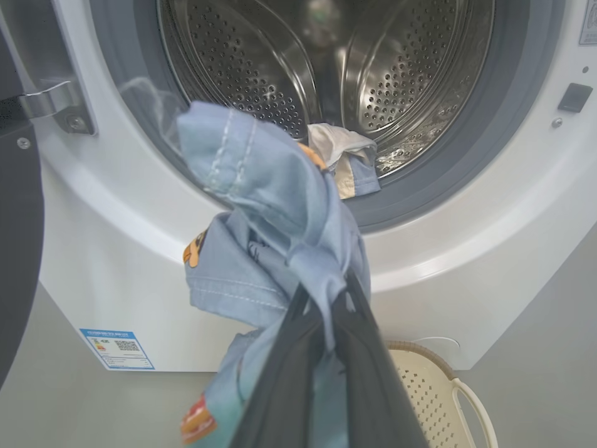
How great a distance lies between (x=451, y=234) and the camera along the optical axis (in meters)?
0.31

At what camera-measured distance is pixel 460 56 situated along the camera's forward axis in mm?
505

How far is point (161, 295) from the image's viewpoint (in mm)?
360

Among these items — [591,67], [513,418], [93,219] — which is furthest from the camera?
[513,418]

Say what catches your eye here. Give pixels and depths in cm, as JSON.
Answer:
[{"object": "washing machine", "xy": [500, 249], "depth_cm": 30.3}, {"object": "blue label", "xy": [117, 350], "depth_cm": 43.6}]

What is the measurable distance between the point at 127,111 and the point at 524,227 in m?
0.38

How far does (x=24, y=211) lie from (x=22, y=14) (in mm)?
125

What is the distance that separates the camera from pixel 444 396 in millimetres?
368

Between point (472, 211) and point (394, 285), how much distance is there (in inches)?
4.59

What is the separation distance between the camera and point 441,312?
0.37m

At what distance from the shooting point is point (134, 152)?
0.27m

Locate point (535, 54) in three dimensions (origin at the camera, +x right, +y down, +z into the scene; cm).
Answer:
(18.1, -13.2, 20.9)

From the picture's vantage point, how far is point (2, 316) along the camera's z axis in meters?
0.22

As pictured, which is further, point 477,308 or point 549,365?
point 549,365

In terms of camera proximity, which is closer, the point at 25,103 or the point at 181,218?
the point at 25,103

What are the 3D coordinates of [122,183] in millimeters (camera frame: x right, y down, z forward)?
(-156, -36, 289)

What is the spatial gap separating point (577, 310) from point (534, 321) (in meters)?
0.15

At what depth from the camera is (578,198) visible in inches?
10.25
